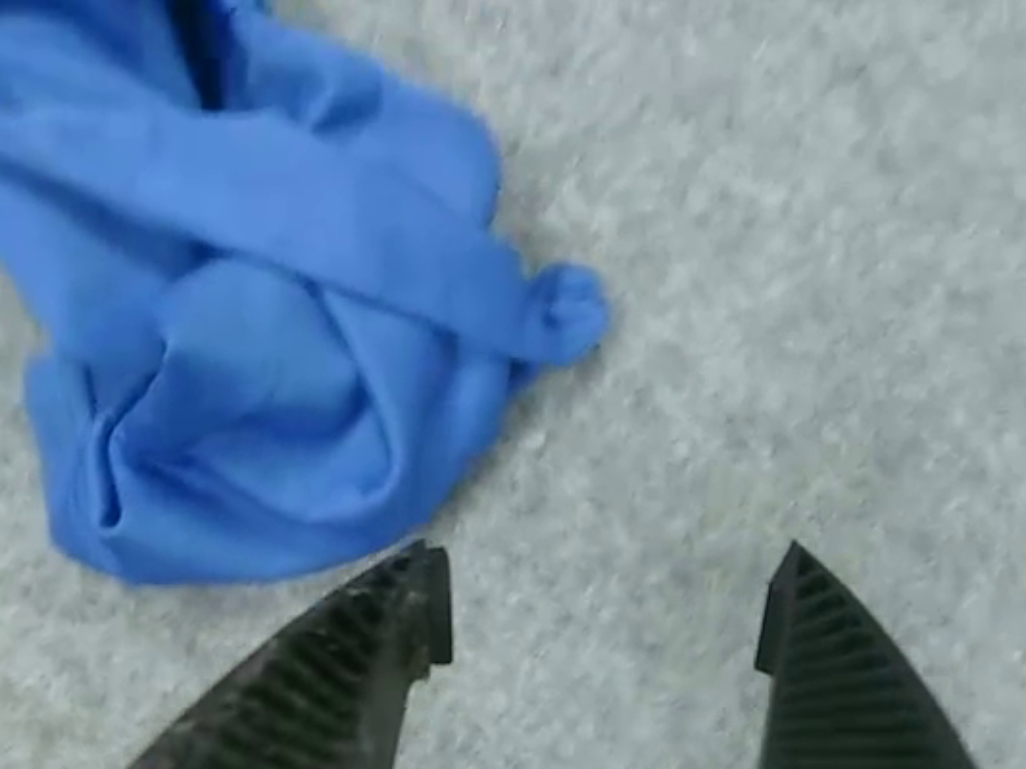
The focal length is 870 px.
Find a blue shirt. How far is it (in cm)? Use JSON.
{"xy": [273, 347], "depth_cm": 21.4}
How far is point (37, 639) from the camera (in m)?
0.243
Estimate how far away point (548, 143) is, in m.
0.272
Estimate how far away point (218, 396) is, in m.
0.213
